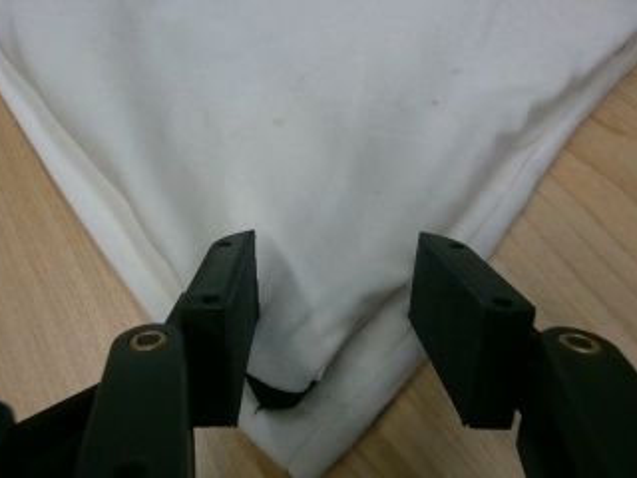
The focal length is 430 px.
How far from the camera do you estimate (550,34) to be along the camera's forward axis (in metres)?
0.134

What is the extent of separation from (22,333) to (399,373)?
99mm

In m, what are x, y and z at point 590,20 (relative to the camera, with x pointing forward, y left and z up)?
(0.139, -0.085, 0.068)

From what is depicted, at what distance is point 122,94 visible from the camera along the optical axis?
5.15 inches

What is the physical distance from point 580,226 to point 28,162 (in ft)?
0.551

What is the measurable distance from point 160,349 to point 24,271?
86mm

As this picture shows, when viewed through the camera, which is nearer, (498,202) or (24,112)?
(498,202)

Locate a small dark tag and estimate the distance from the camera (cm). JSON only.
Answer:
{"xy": [277, 395], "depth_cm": 8.8}

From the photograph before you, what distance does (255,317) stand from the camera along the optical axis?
0.092 meters

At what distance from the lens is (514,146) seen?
0.115 m

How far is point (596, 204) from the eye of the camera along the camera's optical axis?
0.126 m

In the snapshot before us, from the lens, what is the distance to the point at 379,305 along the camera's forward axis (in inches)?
3.86

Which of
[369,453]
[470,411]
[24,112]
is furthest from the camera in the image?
[24,112]

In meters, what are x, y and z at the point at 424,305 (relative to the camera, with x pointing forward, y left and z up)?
(0.087, -0.021, -0.013)

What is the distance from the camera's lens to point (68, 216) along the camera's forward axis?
125mm

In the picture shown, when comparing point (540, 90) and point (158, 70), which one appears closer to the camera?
point (540, 90)

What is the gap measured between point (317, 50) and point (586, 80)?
3.14 inches

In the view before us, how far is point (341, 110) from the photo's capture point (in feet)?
0.407
